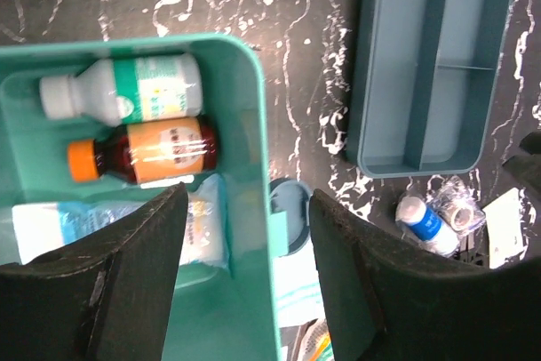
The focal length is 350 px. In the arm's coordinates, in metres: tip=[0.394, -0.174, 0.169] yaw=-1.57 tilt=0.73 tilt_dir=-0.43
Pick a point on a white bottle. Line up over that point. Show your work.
White bottle: pixel (117, 92)
Spot straight below the gripper: (196, 147)
Offset right in the picture ~ -0.049 m
Offset up in the picture ~ 0.039 m
Picture right, in the arm's axes = (cos(yaw), sin(yaw)) = (cos(-1.57), sin(-1.57)) = (0.001, -1.000)
Picture up, in the arm's axes = (-sin(yaw), cos(yaw)) = (1.000, 0.001)
Move = offset right * picture right + offset up * picture up = -0.049 * (0.001, -1.000) + 0.039 * (1.000, 0.001) = (0.039, 0.049) m
New position = tip + move = (0.394, -0.174) + (0.039, 0.049) = (0.433, -0.125) m
Length of the move = sqrt(0.039**2 + 0.049**2) = 0.063 m
Already lined up (within 0.02 m)? 0.063 >= 0.02, so no
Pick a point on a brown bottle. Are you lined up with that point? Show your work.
Brown bottle: pixel (159, 149)
Spot straight below the gripper: (196, 147)
Offset right in the picture ~ -0.025 m
Offset up in the picture ~ -0.001 m
Picture right, in the arm's axes = (cos(yaw), sin(yaw)) = (cos(-1.57), sin(-1.57)) = (0.001, -1.000)
Picture up, in the arm's axes = (-sin(yaw), cos(yaw)) = (1.000, 0.001)
Move = offset right * picture right + offset up * picture up = -0.025 * (0.001, -1.000) + (-0.001) * (1.000, 0.001) = (-0.001, 0.025) m
New position = tip + move = (0.394, -0.174) + (-0.001, 0.025) = (0.393, -0.149) m
Length of the move = sqrt((-0.001)**2 + 0.025**2) = 0.025 m
Lined up (within 0.02 m)? 0.025 >= 0.02, so no
